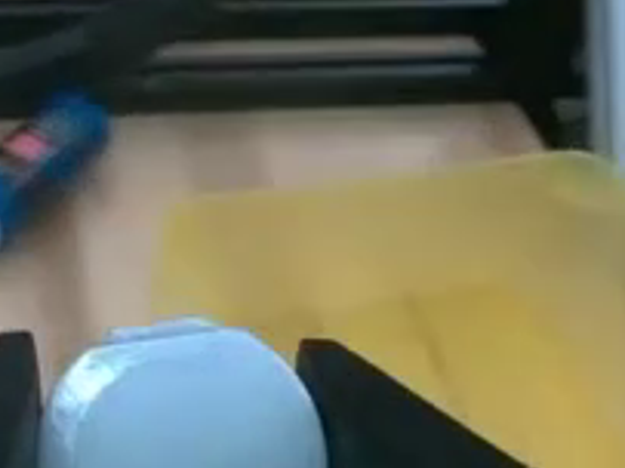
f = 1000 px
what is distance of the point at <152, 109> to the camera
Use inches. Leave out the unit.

18.3

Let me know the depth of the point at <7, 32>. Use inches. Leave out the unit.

17.9

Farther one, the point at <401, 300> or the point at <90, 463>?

point at <401, 300>

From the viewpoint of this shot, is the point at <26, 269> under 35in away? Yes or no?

Yes

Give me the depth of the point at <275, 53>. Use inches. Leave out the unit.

19.6

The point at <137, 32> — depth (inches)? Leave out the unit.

17.0

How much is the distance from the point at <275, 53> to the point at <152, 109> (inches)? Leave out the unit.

2.8

